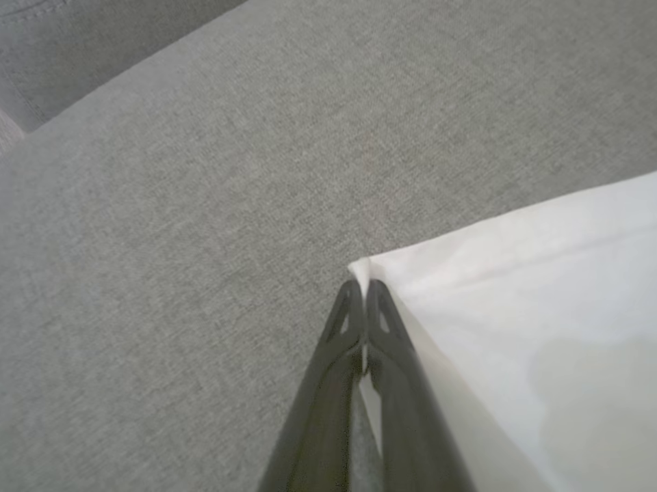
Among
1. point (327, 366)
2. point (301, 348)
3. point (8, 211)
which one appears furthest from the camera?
point (8, 211)

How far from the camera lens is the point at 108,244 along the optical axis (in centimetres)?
11.6

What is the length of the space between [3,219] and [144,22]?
0.522ft

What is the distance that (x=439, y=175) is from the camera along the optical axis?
106 millimetres

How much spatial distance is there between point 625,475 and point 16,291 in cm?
19.6

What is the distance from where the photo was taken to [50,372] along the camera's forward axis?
0.353 ft

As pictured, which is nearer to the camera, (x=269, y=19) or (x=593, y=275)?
(x=593, y=275)

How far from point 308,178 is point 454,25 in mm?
80

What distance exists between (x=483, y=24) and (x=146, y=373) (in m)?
0.165

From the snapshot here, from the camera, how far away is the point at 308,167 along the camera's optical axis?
0.371 ft

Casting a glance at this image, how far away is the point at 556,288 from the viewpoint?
93 millimetres

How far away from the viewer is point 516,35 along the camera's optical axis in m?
0.116

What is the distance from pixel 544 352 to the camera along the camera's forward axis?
0.090 m

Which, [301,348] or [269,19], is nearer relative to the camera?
[301,348]

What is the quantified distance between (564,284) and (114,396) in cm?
13.9

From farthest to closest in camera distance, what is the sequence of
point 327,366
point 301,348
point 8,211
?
1. point 8,211
2. point 301,348
3. point 327,366

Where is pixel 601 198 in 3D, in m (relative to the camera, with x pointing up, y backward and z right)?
(0.015, -0.096, 0.086)

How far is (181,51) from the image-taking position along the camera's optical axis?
14.2 cm

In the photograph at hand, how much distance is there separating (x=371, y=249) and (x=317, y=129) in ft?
0.151

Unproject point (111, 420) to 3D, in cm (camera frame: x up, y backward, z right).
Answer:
(-5.2, -10.1, -6.4)

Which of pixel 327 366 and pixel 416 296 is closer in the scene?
pixel 327 366

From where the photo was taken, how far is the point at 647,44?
109 millimetres

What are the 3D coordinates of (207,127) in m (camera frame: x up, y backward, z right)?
(0.042, -0.124, -0.042)
